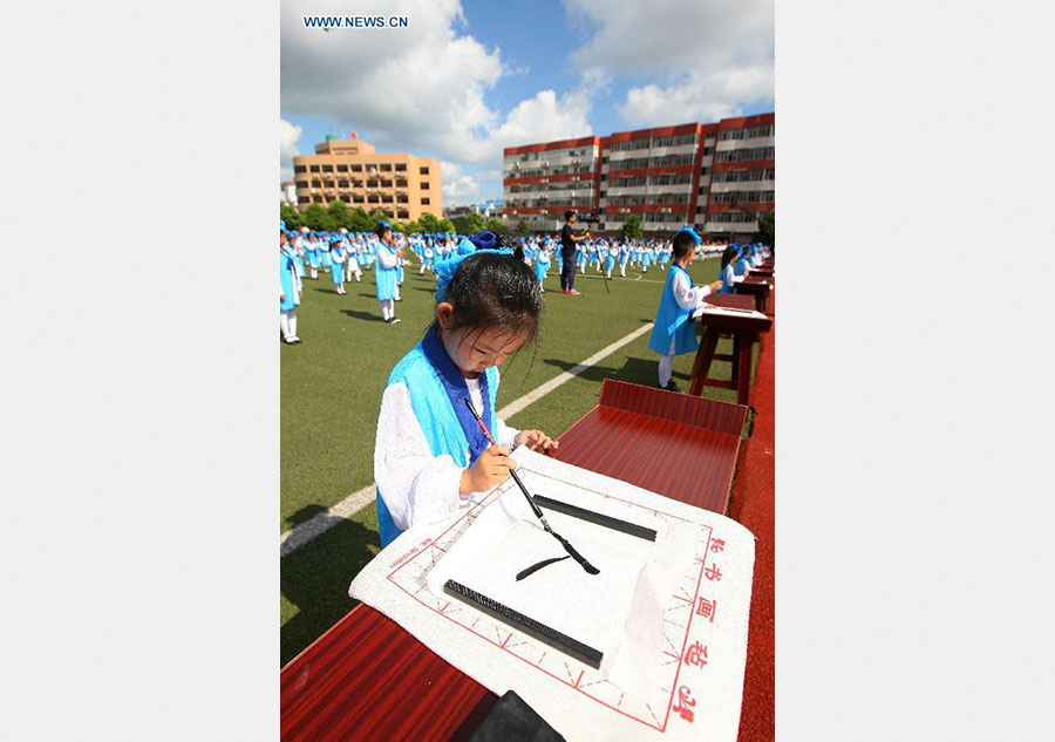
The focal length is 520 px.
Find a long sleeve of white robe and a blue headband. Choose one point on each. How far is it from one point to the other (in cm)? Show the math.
Long sleeve of white robe: at (417, 465), depth ≈ 80.5 cm
Blue headband: at (454, 265), depth ≈ 88.1 cm
Gap in the image plane ≈ 32.9 cm
Depth gap = 88.1 − 80.5 = 7.6 cm
Straight-line distance = √(gap in the image plane² + depth gap²) = √(32.9² + 7.6²) = 33.8 cm
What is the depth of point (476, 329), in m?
0.819
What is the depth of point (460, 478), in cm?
74.6
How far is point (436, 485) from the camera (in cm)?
75.2
